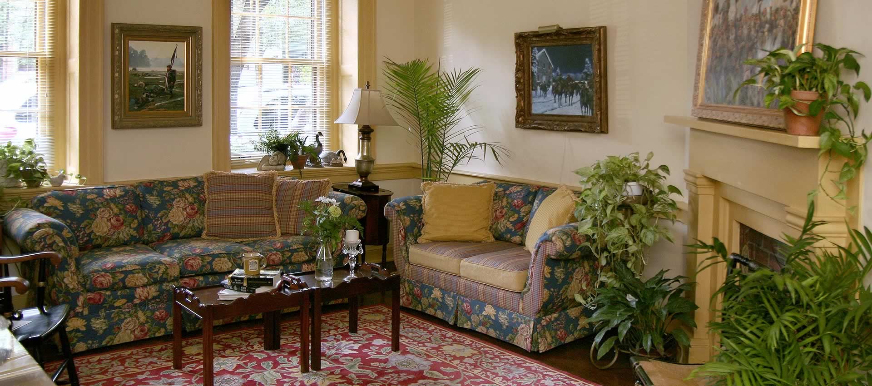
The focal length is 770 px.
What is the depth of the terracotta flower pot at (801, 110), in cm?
260.9
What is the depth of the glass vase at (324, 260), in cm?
443.8
